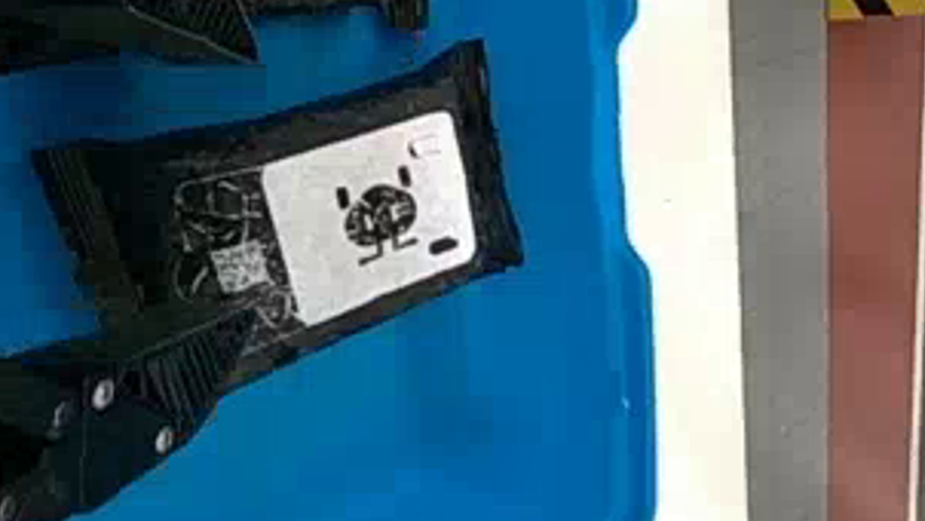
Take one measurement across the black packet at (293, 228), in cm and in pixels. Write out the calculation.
Physical span ≈ 13.7 cm
Opposite edges: (84, 281), (499, 176)
Span in the image = √((499 - 84)² + (281 - 176)²) = 428 px
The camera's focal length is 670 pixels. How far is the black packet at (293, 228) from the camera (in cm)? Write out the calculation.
Depth = focal length · physical span / span in the image = 670 · 13.7 / 428 = 21.4 cm
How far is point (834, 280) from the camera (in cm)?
230.3
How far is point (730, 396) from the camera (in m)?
0.433
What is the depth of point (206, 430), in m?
0.226
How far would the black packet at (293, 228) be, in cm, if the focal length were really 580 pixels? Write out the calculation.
Depth = focal length · physical span / span in the image = 580 · 13.7 / 428 = 18.6 cm
